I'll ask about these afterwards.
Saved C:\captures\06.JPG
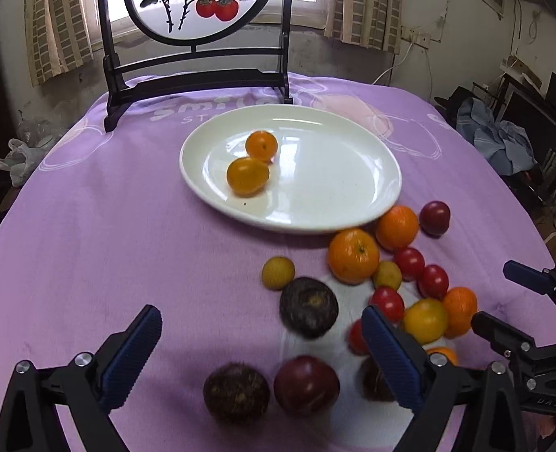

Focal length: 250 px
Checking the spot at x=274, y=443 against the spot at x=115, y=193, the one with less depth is the spot at x=274, y=443.
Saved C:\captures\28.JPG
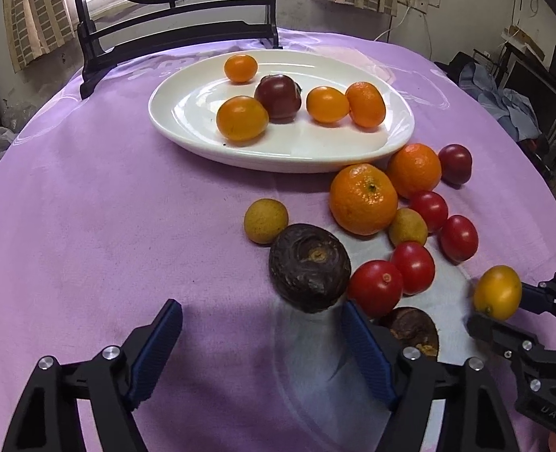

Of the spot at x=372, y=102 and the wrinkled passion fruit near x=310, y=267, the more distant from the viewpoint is the spot at x=372, y=102.
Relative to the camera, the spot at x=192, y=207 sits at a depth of 159 mm.
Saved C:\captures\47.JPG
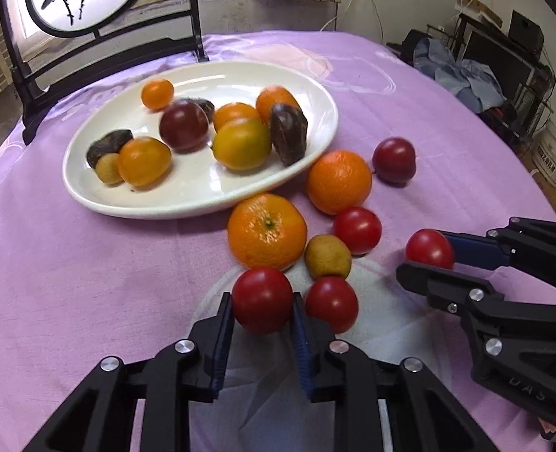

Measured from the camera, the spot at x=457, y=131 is 264 mm away.
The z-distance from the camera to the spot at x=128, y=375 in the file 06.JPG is 67 mm.
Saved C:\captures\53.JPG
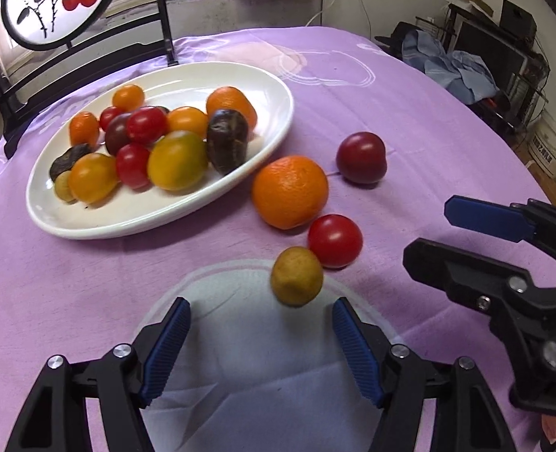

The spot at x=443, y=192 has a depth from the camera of 181 mm.
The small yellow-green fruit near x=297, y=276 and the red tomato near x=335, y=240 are 28 mm apart.
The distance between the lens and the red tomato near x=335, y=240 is 124 mm.
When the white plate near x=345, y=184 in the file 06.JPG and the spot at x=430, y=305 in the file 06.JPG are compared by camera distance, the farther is the white plate near x=345, y=184 in the file 06.JPG.
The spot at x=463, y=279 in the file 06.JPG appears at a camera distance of 212 mm.
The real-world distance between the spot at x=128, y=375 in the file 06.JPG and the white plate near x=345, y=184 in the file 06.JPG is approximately 270 mm.
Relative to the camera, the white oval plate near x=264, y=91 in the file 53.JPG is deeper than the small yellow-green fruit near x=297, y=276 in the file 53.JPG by 105 mm.
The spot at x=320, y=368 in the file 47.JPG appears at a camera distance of 71 mm.
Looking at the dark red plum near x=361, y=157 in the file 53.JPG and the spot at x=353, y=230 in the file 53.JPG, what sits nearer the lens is the spot at x=353, y=230 in the file 53.JPG.
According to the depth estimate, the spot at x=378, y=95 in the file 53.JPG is 268 mm from the camera.
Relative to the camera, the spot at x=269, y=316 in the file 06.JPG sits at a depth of 178 mm.
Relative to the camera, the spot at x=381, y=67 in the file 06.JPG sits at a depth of 946 mm.
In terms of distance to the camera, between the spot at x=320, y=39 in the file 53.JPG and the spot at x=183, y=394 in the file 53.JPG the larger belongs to the spot at x=320, y=39 in the file 53.JPG.
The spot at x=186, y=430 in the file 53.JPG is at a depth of 85 mm.
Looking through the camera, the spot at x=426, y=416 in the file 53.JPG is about 88 mm away.
